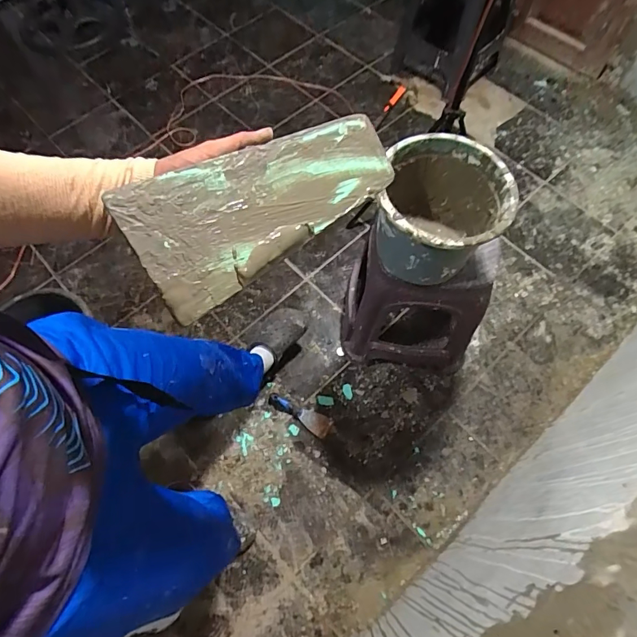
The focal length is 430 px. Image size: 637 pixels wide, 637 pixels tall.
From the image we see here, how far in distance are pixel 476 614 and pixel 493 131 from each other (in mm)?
1593

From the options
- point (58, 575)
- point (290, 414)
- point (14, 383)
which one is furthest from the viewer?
point (290, 414)

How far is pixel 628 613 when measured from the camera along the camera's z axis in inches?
16.14

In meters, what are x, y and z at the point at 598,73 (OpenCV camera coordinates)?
(1.115, -0.978, 1.732)

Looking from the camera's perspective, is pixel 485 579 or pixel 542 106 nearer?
pixel 485 579

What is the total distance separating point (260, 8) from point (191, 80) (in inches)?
18.46

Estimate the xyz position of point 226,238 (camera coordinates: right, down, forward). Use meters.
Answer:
(-0.077, -0.068, 0.366)

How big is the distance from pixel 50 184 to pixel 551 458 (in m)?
1.07

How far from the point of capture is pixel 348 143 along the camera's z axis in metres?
0.45

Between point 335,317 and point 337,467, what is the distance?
17.83 inches

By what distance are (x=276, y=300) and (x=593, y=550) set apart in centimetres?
105.3

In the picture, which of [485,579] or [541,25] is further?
[541,25]

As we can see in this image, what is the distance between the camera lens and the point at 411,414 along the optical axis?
1266mm

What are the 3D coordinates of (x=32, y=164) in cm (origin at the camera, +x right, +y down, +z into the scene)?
(-22.9, -12.3, 34.9)

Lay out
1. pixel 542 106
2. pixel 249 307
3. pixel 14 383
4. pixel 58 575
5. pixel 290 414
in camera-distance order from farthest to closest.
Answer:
pixel 542 106 > pixel 249 307 > pixel 290 414 > pixel 58 575 > pixel 14 383

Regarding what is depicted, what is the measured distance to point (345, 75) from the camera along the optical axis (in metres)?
1.88

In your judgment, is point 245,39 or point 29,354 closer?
point 29,354

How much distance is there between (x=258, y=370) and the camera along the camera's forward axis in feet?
3.89

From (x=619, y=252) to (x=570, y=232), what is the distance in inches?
6.65

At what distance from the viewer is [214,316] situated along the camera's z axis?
54.45 inches

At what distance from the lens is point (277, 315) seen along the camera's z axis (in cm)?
125.4

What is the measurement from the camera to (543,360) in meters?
1.33

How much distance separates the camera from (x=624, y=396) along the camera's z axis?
932 mm
